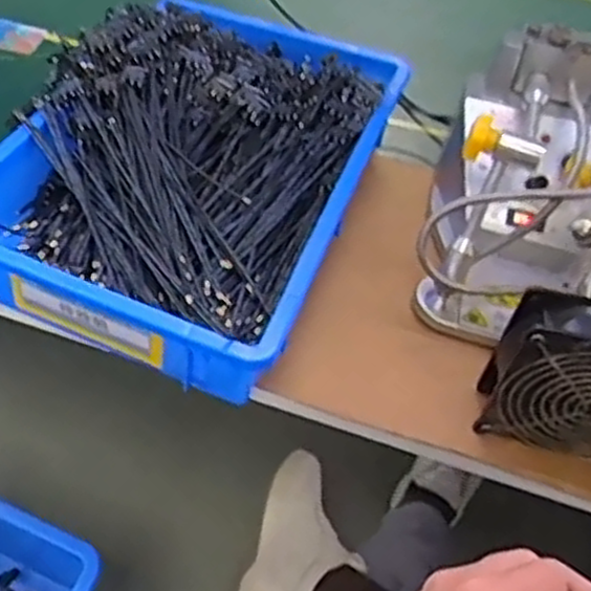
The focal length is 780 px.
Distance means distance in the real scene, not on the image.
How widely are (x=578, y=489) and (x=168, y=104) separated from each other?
0.452 metres

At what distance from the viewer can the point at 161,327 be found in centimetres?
53.4

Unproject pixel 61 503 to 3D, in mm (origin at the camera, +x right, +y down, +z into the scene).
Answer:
(-376, 330, 1262)

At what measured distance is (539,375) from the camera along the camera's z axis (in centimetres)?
54.4

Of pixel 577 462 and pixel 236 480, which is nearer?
pixel 577 462

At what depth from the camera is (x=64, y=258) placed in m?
0.638

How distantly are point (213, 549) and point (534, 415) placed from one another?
865 mm

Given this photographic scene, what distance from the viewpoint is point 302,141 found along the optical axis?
72.1 cm

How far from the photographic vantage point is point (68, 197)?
0.671 m

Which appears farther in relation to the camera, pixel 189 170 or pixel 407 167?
pixel 407 167

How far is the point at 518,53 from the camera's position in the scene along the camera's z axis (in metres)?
0.676

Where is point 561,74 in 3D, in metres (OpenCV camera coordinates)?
(0.231, -0.195, 0.700)

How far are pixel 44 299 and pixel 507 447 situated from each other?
13.88 inches

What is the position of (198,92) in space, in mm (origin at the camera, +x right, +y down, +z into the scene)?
(-92, -195, 728)

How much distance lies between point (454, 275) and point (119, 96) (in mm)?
333

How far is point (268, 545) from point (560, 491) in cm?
42.9

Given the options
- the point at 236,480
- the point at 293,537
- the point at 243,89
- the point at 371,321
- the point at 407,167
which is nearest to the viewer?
the point at 371,321

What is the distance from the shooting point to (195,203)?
669 mm

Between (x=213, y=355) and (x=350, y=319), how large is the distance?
0.499 ft

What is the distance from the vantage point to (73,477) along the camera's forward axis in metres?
1.277

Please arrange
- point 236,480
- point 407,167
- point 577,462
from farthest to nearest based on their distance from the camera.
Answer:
point 236,480
point 407,167
point 577,462

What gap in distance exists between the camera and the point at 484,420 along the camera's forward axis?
60.6 centimetres
